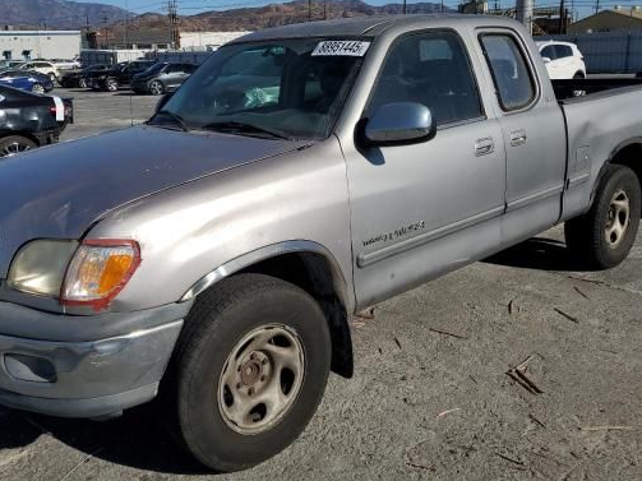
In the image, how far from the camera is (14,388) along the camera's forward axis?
7.96 feet

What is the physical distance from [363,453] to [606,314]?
2212 mm

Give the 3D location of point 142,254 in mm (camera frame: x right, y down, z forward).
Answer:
(-639, 50, 2358)

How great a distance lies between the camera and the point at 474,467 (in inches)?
111

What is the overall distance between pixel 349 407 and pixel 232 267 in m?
1.12

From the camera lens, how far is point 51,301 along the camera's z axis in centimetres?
235

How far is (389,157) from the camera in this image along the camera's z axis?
3167mm

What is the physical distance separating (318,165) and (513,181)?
5.01 feet

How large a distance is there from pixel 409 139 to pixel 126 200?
1.32m

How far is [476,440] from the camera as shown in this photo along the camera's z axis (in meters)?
2.99

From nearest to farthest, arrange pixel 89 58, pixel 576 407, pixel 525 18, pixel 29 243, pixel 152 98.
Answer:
pixel 29 243
pixel 576 407
pixel 152 98
pixel 525 18
pixel 89 58

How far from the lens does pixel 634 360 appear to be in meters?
3.71

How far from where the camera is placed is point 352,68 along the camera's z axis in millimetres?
3296

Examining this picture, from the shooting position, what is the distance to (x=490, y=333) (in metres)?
4.08

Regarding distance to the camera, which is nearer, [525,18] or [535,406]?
[535,406]

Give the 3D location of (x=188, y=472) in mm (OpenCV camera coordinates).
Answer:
(-557, 973, 2800)

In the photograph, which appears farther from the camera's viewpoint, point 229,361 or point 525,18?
point 525,18

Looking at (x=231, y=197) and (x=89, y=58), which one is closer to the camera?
(x=231, y=197)

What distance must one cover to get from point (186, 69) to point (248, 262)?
3101 cm

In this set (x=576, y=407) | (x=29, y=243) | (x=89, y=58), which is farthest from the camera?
(x=89, y=58)

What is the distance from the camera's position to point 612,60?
37950 millimetres

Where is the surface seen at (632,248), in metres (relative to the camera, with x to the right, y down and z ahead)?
(2.63, 0.06, 5.67)

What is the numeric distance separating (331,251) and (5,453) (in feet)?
5.61
